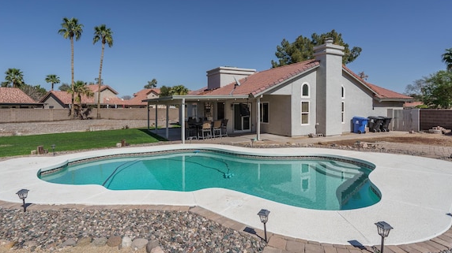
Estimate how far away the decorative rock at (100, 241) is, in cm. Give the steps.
Endpoints: (91, 242), (107, 240)
Real size ≈ 23.9 cm
Size in the image = √((107 − 91)² + (242 − 240)²) = 16 px
Focal length ≈ 250 px
Distance = focal length × real size / size in the image = 250 × 23.9 / 16 = 373.4 cm
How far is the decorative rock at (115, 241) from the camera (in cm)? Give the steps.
Endpoints: (107, 241), (121, 241)
Real size ≈ 22.5 cm
Size in the image = 121 − 107 = 14 px
Distance = focal length × real size / size in the image = 250 × 22.5 / 14 = 401.8 cm
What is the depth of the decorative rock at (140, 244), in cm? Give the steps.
Endpoints: (131, 242), (148, 242)
Real size ≈ 25.2 cm
Size in the image = 148 − 131 = 17 px
Distance = focal length × real size / size in the image = 250 × 25.2 / 17 = 370.6 cm
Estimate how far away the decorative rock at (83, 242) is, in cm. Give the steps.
Endpoints: (77, 242), (91, 240)
Real size ≈ 22.6 cm
Size in the image = √((91 − 77)² + (242 − 240)²) = 14 px
Distance = focal length × real size / size in the image = 250 × 22.6 / 14 = 403.6 cm
